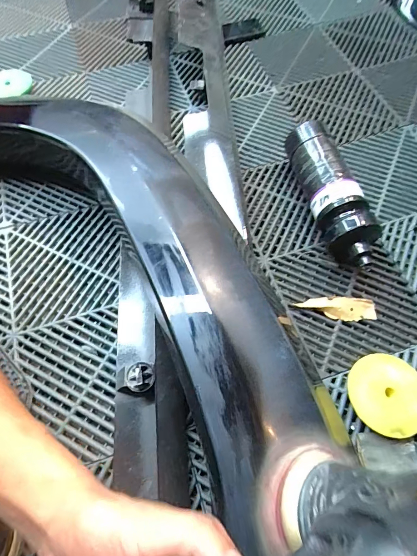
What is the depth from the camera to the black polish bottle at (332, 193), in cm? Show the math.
Edges: (298, 125), (368, 265)
Physical span across the line of sight ≈ 26.2 cm
Span in the image = √((368 - 298)² + (265 - 125)²) = 157 px
Focal length ≈ 330 px
Distance from the camera = focal length × physical span / span in the image = 330 × 26.2 / 157 = 55.1 cm
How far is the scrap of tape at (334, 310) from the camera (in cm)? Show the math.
Edges: (291, 304), (376, 313)
Physical span across the line of sight ≈ 13.0 cm
Span in the image = √((376 - 291)² + (313 - 304)²) = 85 px
Distance from the camera = focal length × physical span / span in the image = 330 × 13.0 / 85 = 50.5 cm
